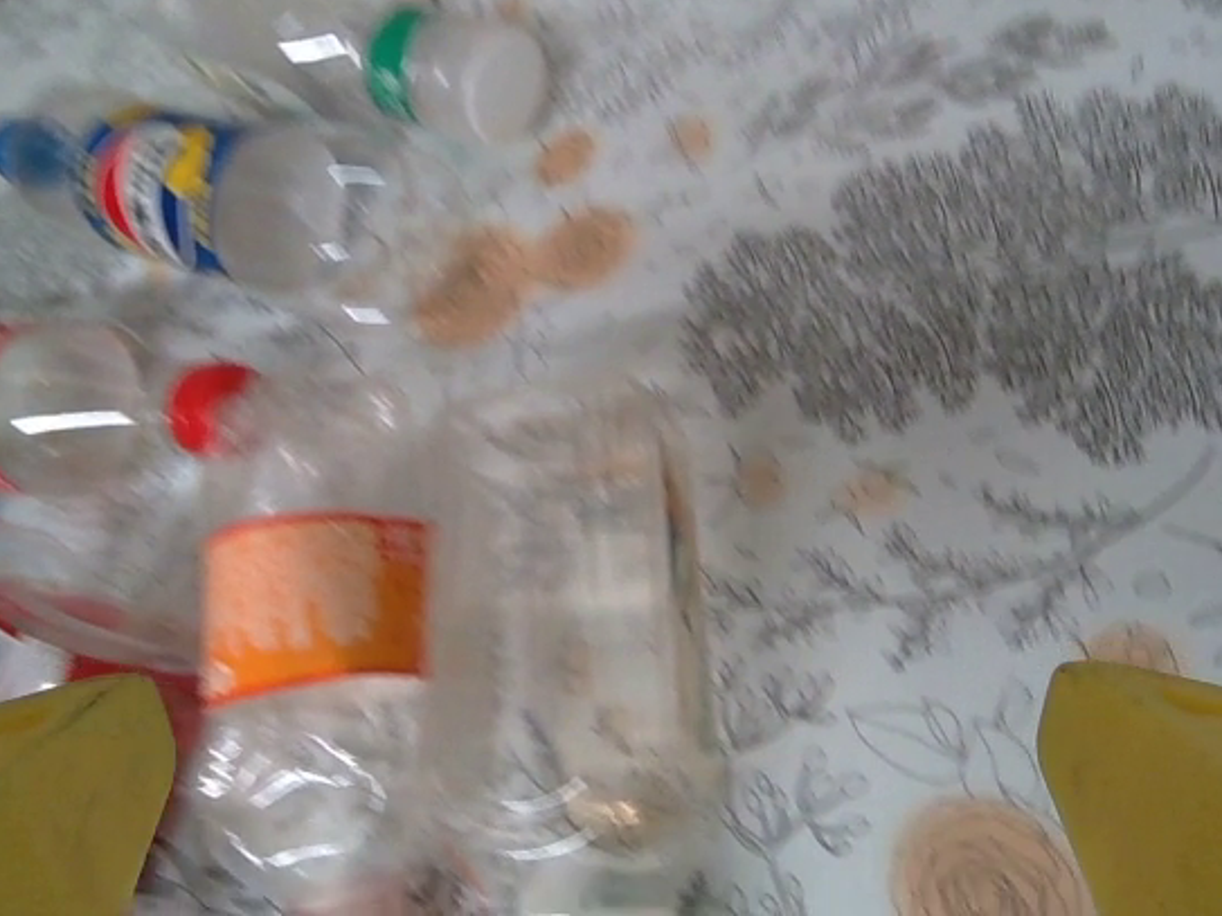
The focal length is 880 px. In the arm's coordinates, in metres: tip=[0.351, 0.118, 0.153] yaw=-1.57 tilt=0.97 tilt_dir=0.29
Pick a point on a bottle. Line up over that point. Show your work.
Bottle: at (309, 16)
Going straight down, the gripper lands at: (820, 766)
Error right in the picture ≈ -0.134 m
Error up in the picture ≈ 0.239 m
Picture right, in the arm's axes = (cos(yaw), sin(yaw)) = (cos(-1.57), sin(-1.57)) = (0.001, -1.000)
Picture up, in the arm's axes = (-sin(yaw), cos(yaw)) = (1.000, 0.001)
Move = error right × picture right + error up × picture up = -0.134 × (0.001, -1.000) + 0.239 × (1.000, 0.001) = (0.239, 0.134) m
Target = tip + move = (0.351, 0.118) + (0.239, 0.134) = (0.590, 0.252) m
Distance to move = √(0.239² + 0.134²) = 0.274 m
Lined up before moving (within 0.02 m)? 0.274 ≥ 0.02, so no
